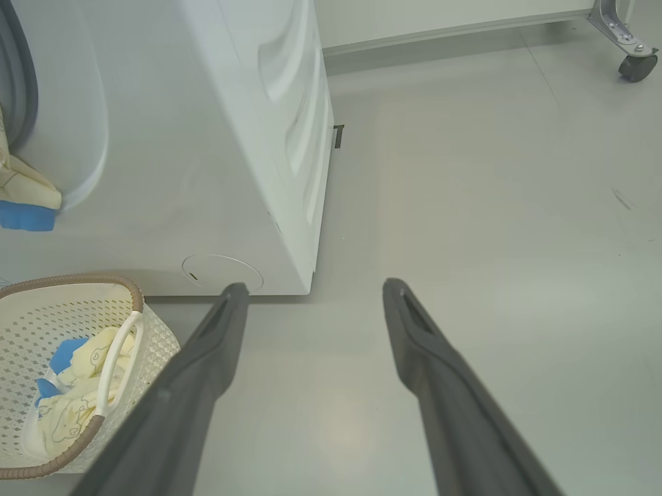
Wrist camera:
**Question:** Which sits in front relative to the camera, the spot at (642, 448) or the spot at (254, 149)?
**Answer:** the spot at (254, 149)

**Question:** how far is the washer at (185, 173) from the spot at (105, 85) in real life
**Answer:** approx. 0.090 m

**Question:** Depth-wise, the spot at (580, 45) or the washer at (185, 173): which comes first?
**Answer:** the washer at (185, 173)

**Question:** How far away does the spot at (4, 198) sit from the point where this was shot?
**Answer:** approx. 0.329 m

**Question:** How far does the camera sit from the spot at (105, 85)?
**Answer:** approx. 0.237 m

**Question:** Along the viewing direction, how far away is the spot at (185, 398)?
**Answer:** approx. 0.066 m

